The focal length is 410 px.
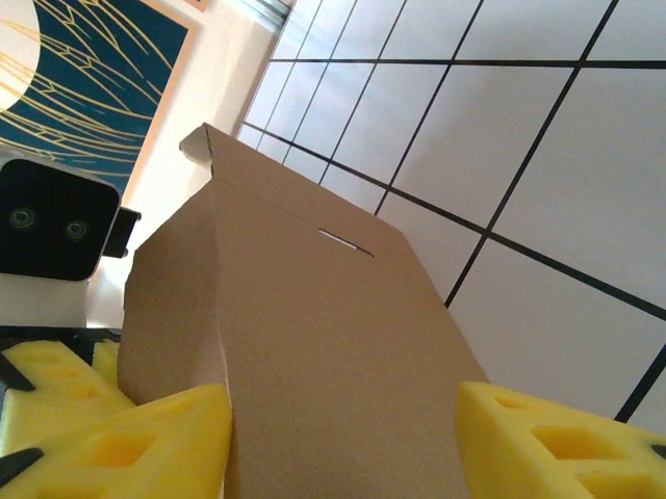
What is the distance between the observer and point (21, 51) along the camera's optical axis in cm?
56.9

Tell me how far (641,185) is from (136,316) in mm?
216

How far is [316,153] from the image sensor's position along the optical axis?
16.58 inches

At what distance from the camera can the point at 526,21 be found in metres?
0.25

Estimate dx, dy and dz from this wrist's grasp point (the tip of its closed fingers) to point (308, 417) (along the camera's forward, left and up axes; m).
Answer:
(0.018, 0.009, -0.010)

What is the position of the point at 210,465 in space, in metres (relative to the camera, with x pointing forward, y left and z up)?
(0.080, 0.024, -0.041)

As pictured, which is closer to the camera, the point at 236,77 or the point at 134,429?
the point at 134,429

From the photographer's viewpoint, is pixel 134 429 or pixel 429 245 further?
pixel 429 245

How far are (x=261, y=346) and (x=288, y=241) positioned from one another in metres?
0.06

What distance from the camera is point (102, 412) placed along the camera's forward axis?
4.06 inches

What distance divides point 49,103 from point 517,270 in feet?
2.26

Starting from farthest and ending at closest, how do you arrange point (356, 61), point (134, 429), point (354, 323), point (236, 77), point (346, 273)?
point (236, 77) > point (356, 61) > point (346, 273) > point (354, 323) > point (134, 429)

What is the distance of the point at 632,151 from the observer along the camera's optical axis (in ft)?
0.60

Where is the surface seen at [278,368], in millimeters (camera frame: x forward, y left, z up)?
(118, 16, -33)

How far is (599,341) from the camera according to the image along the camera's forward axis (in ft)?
0.57

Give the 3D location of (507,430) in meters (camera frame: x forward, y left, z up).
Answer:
(0.067, -0.029, -0.029)

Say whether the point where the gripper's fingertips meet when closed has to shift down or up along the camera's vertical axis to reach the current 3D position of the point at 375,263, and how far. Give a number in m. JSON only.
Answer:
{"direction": "up", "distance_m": 0.029}

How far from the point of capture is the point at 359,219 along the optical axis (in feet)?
0.82

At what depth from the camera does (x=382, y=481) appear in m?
0.11

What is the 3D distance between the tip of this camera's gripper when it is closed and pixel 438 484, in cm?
5.9

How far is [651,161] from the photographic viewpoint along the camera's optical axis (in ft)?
0.58

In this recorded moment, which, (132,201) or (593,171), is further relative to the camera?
(132,201)

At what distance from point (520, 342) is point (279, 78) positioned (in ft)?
1.62

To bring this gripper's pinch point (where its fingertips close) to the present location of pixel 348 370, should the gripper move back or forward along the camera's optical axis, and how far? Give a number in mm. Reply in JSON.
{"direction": "forward", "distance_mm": 45}

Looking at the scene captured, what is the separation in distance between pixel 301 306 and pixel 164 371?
0.05m

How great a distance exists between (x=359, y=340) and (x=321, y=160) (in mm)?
283

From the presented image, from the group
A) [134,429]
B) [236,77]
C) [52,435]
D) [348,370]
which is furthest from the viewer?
[236,77]
